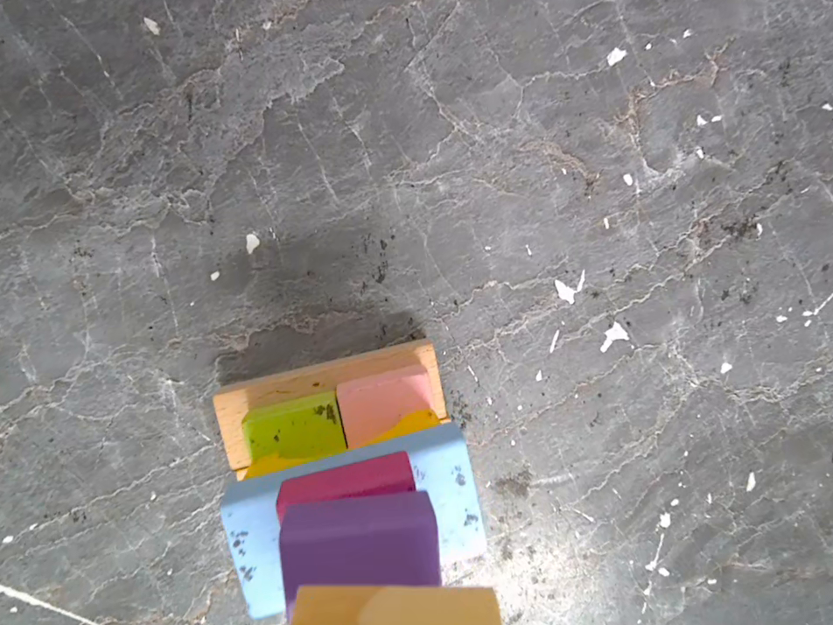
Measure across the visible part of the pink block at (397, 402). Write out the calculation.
Physical size ~ 2.8 cm
Edges: (341, 417), (429, 394)
Apparent size = sqrt((429 - 341)**2 + (417 - 394)**2) = 91 px
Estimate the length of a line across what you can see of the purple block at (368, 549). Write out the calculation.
Physical size ~ 2.9 cm
Edges: (281, 558), (438, 542)
Apparent size = sqrt((438 - 281)**2 + (558 - 542)**2) = 158 px
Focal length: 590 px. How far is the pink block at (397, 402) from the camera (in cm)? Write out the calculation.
Depth = focal length * physical size / apparent size = 590 * 2.8 / 91 = 18.2 cm
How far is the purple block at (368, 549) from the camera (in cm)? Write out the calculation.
Depth = focal length * physical size / apparent size = 590 * 2.9 / 158 = 10.8 cm
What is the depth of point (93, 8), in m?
0.18
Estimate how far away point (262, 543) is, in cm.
13.9
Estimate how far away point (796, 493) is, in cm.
23.4
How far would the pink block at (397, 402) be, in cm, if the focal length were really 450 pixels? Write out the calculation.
Depth = focal length * physical size / apparent size = 450 * 2.8 / 91 = 13.8 cm
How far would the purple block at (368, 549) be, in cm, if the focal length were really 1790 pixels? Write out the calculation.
Depth = focal length * physical size / apparent size = 1790 * 2.9 / 158 = 32.9 cm
